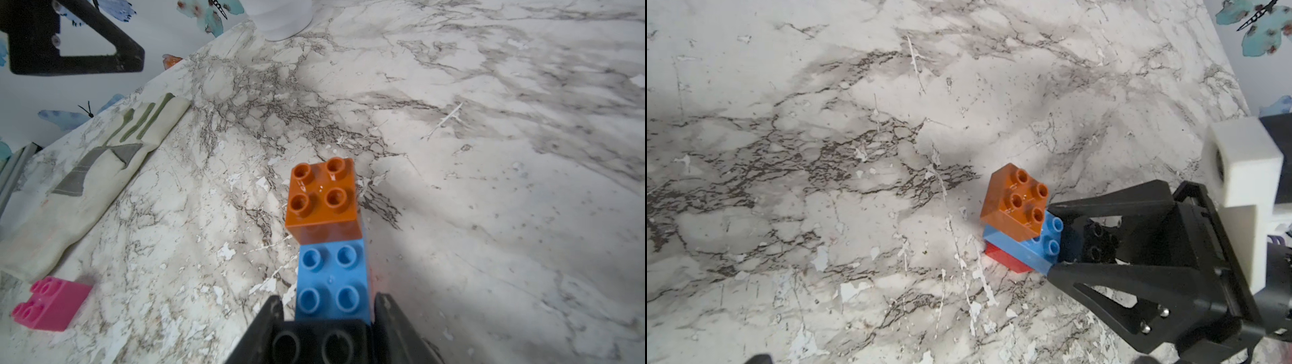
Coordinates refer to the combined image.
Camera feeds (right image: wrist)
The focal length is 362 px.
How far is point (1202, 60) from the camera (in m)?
0.555
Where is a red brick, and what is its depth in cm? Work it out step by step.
Pixel: (1007, 259)
Endpoints: (985, 248), (1026, 272)
Size in the image = √((1026 − 985)² + (272 − 248)²) = 48 px
True size ≈ 3.5 cm
Distance = focal length × true size / size in the image = 362 × 3.5 / 48 = 26.4 cm
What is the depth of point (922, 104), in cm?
27.2
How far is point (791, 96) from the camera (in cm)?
22.5
